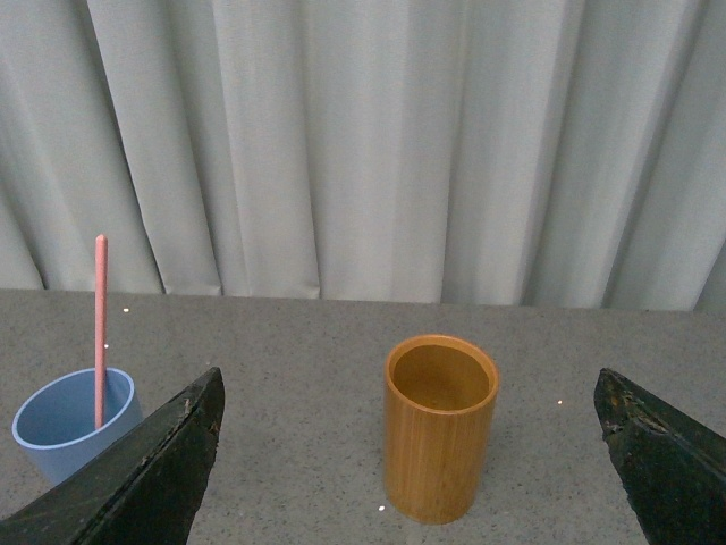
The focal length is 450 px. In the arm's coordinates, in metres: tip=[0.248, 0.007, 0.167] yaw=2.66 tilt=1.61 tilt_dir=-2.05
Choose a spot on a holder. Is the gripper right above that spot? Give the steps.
Holder: at (441, 444)
Going straight down, the gripper lands: below the image
Gap right in the image ≈ 0.040 m
Gap up in the image ≈ 0.146 m
Image right, in the arm's axes = (cos(yaw), sin(yaw)) = (cos(2.66), sin(2.66)) = (-0.886, 0.463)
Image up, in the arm's axes = (-sin(yaw), cos(yaw)) = (-0.463, -0.886)
Move = gap right * image right + gap up * image up = 0.040 * (-0.886, 0.463) + 0.146 * (-0.463, -0.886) = (-0.103, -0.111) m
New position = tip + move = (0.248, 0.007) + (-0.103, -0.111) = (0.145, -0.104) m
Length of the move = sqrt((-0.103)^2 + (-0.111)^2) = 0.151 m
Lined up (within 0.02 m)? 0.151 >= 0.02, so no
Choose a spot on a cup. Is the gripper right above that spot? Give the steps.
Cup: at (72, 424)
Going straight down, the gripper lands: below the image
Gap right in the image ≈ -0.247 m
Gap up in the image ≈ 0.180 m
Image right, in the arm's axes = (cos(yaw), sin(yaw)) = (cos(2.66), sin(2.66)) = (-0.886, 0.463)
Image up, in the arm's axes = (-sin(yaw), cos(yaw)) = (-0.463, -0.886)
Move = gap right * image right + gap up * image up = -0.247 * (-0.886, 0.463) + 0.180 * (-0.463, -0.886) = (0.136, -0.274) m
New position = tip + move = (0.248, 0.007) + (0.136, -0.274) = (0.384, -0.267) m
Length of the move = sqrt(0.136^2 + (-0.274)^2) = 0.306 m
Lined up (within 0.02 m)? 0.306 >= 0.02, so no
